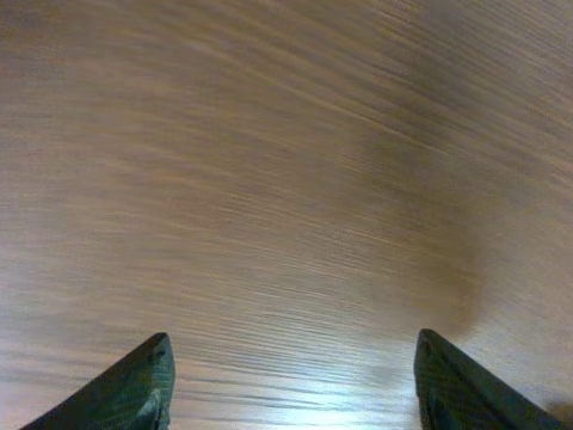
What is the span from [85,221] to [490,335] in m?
0.228

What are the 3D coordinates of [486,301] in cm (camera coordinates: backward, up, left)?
(-22.3, -5.1, -11.7)

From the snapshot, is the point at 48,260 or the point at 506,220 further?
the point at 506,220

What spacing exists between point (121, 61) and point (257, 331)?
139 mm

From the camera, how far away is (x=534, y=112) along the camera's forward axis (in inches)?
8.31

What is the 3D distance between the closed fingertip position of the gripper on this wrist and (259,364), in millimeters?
114

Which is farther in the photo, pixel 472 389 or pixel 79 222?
pixel 79 222

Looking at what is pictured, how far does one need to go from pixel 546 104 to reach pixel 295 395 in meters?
0.212

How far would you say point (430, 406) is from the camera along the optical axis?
8.4 cm

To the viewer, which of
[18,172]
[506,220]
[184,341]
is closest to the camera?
[18,172]

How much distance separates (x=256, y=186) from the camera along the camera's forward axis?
18.6 centimetres

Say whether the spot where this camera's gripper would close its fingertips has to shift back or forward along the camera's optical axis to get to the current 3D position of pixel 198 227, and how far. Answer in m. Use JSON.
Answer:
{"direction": "forward", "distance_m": 0.088}

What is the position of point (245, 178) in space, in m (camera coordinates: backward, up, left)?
(-0.184, 0.017, 0.019)

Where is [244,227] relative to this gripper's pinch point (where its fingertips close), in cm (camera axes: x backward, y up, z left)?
(-9.2, 2.8, 2.2)

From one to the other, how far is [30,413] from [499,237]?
0.256 metres

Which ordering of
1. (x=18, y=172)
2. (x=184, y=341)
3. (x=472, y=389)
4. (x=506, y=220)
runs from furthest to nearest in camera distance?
(x=506, y=220), (x=184, y=341), (x=18, y=172), (x=472, y=389)

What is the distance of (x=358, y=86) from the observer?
0.189m

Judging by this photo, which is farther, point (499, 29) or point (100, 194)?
point (499, 29)

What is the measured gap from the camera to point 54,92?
0.163 meters

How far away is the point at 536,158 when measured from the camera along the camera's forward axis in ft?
0.708

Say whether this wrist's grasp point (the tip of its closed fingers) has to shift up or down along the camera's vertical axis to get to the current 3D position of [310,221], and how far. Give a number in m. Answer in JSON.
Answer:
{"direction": "up", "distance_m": 0.031}

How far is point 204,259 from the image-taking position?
7.31 inches

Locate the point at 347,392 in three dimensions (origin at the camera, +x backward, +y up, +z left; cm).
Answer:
(-21.2, -9.8, -3.4)

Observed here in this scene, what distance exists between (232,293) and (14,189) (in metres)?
0.104

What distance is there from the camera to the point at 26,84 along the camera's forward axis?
6.31 inches

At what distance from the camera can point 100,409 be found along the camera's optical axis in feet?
0.205
